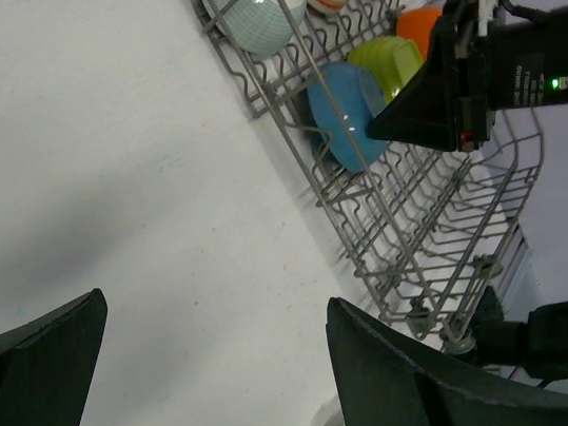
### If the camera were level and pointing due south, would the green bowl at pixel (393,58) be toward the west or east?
west

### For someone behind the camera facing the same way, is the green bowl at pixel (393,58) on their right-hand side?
yes

